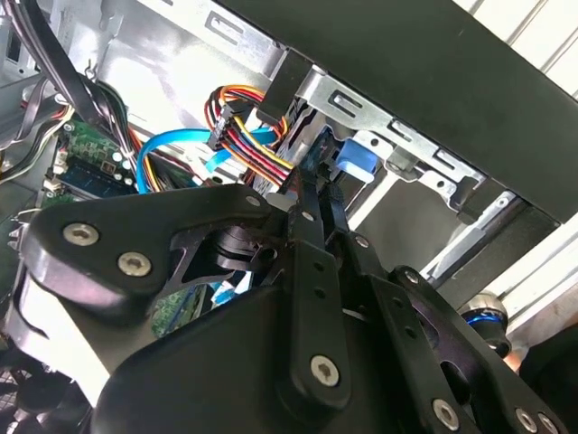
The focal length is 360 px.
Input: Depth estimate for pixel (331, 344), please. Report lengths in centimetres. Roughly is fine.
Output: 7
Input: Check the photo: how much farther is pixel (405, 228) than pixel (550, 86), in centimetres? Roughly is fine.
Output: 11
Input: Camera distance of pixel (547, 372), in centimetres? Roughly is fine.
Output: 57
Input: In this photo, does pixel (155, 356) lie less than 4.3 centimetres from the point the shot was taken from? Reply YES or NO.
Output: NO
